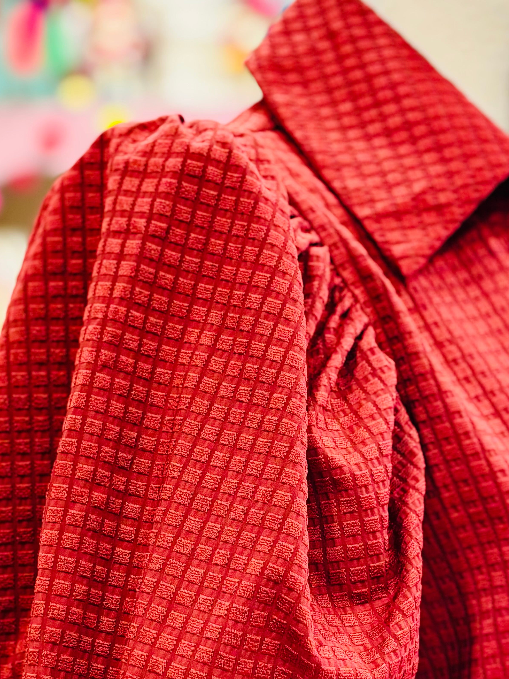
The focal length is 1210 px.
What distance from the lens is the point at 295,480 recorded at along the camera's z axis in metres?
0.56

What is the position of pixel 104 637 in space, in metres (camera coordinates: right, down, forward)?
(-0.07, 0.14, 0.57)

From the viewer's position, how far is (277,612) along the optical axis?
55 centimetres

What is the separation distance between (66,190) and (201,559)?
0.25 m

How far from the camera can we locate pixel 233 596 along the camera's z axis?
0.54 metres

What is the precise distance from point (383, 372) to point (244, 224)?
0.11 m

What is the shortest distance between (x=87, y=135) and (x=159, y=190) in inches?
69.6

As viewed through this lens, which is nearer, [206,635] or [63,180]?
[206,635]

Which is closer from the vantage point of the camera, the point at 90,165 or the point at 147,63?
the point at 90,165

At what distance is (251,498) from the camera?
56cm

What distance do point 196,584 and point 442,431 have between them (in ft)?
0.60

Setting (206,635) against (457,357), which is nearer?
(206,635)

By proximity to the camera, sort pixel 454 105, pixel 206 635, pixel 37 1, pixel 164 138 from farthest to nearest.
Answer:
pixel 37 1
pixel 454 105
pixel 164 138
pixel 206 635

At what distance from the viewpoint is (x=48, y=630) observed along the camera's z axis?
0.56 meters

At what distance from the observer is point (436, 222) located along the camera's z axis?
717 mm

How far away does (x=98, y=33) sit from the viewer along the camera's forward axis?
2429mm

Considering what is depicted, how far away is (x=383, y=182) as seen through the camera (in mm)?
736

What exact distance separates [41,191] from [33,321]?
2.12 metres

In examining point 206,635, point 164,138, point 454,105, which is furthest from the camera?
point 454,105

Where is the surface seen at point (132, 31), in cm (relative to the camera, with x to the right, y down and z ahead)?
(-24, -60, 243)

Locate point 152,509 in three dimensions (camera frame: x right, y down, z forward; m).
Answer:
(-0.05, 0.08, 0.59)

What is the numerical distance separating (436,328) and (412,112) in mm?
150

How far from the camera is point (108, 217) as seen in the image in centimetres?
63
